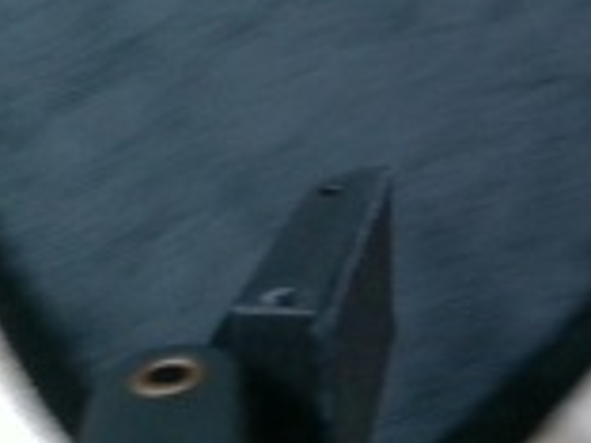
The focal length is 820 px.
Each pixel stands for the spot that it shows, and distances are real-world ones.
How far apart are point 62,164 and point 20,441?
6.0 centimetres

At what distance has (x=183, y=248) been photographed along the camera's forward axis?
0.174m

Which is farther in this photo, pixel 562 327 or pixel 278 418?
pixel 562 327

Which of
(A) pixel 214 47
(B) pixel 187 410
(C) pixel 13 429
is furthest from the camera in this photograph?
(A) pixel 214 47

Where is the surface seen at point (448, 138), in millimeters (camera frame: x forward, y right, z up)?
(167, 32, 17)

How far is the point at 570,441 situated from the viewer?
135 mm

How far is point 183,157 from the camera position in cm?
18.5

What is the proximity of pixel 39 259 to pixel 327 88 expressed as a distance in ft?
0.224

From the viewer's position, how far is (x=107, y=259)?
0.179 meters

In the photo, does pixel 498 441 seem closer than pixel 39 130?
Yes

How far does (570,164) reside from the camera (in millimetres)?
155

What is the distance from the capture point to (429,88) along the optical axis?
17.4cm

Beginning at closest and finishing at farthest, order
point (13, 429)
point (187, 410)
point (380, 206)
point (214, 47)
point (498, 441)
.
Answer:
1. point (187, 410)
2. point (380, 206)
3. point (498, 441)
4. point (13, 429)
5. point (214, 47)

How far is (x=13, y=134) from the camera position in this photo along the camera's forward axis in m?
0.203

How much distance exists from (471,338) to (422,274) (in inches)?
0.64

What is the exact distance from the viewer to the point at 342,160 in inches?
6.78

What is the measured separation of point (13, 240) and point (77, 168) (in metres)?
0.019

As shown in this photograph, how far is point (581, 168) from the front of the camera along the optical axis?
15.4 cm

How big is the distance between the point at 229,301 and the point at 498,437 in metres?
0.057

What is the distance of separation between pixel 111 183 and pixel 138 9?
5.0 cm

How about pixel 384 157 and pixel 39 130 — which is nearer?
pixel 384 157

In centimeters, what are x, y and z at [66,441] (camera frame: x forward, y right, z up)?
(16.2, -3.9, -3.9)

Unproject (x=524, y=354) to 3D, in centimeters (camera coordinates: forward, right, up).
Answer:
(14.0, 4.0, -2.3)
